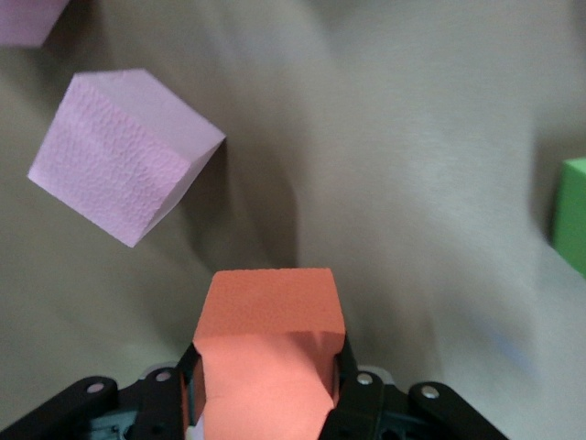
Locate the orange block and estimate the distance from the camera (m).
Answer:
(269,302), 0.144 m

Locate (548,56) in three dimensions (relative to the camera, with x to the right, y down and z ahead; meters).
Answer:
(0.132, -0.087, 0.184)

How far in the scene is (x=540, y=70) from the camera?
0.613 ft

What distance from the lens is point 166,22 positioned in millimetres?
189

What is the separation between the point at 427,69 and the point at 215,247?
0.170 m

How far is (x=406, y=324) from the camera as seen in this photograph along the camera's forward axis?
264mm

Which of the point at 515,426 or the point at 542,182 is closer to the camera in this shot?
the point at 542,182

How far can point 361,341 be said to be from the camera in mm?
273

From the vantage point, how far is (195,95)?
0.205 m

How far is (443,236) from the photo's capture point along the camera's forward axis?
232mm

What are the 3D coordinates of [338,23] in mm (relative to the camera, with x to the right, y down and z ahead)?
(22, -105, 184)

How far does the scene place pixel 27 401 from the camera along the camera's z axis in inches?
12.92

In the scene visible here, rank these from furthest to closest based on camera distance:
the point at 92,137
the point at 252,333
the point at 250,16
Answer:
the point at 250,16 > the point at 92,137 > the point at 252,333

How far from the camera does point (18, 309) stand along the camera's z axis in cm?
28.2

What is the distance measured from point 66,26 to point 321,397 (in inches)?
8.98

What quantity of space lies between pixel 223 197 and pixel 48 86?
4.72 inches

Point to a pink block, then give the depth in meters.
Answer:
(124,156), 0.159 meters

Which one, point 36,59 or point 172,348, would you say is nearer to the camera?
point 36,59

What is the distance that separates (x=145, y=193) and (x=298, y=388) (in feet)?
0.360
